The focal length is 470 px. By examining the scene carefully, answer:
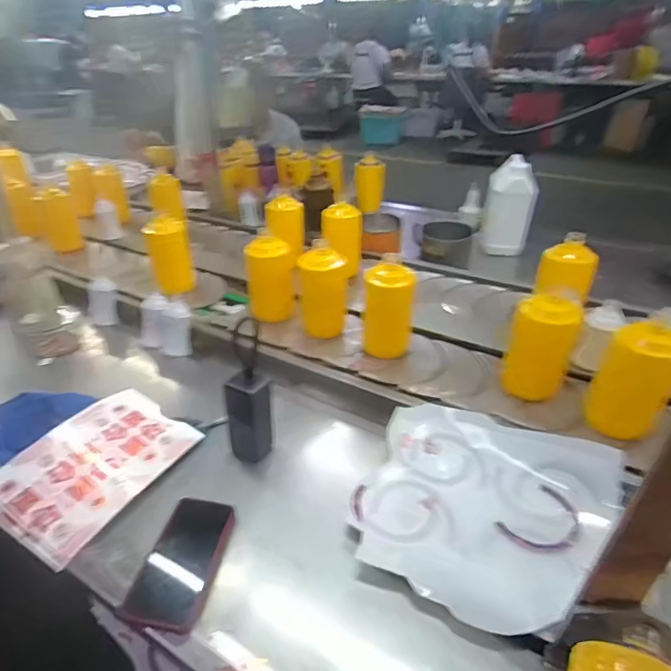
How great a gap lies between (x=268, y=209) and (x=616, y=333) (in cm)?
82.2

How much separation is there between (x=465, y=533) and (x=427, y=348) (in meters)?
0.42

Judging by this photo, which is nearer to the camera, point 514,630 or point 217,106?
point 514,630

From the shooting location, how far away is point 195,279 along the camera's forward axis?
1.18 meters

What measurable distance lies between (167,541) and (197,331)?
0.49 meters

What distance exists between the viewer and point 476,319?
109.2cm

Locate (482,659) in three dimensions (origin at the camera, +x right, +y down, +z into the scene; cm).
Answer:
(14.9, 32.9, 46.6)

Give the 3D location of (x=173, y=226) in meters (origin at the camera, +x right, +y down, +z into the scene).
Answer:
(-0.371, -0.247, 1.066)

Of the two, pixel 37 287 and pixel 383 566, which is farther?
pixel 37 287

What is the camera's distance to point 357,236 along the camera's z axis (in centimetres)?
116.3

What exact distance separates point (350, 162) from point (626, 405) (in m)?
1.19

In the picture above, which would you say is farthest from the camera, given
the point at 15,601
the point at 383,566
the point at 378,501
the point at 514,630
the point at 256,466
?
the point at 15,601

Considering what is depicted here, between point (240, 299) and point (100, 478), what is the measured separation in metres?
0.57

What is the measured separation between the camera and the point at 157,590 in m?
0.53

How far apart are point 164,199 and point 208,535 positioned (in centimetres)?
113.5

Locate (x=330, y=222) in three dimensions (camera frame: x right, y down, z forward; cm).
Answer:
(-1.3, -26.7, 114.5)

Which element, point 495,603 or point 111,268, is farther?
point 111,268

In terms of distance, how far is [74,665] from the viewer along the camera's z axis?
4.280 feet

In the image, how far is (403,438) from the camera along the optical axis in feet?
2.30

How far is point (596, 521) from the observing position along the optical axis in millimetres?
618

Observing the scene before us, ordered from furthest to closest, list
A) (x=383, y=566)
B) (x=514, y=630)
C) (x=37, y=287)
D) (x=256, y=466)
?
(x=37, y=287)
(x=256, y=466)
(x=383, y=566)
(x=514, y=630)

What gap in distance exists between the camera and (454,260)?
1337 millimetres

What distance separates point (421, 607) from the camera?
1.661ft
